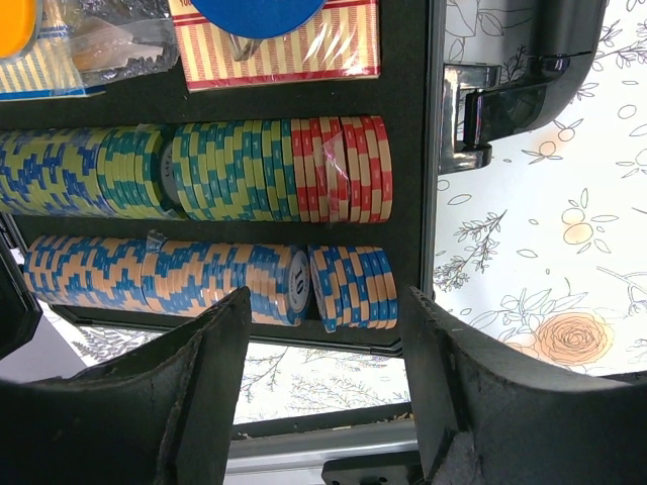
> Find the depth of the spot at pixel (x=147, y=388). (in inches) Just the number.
2.5
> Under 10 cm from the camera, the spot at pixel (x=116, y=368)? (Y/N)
Y
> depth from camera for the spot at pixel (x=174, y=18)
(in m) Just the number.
0.124
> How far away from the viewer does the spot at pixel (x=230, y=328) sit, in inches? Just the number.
4.6
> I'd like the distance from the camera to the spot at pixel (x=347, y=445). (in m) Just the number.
0.306
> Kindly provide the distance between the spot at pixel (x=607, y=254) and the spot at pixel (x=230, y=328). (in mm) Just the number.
182
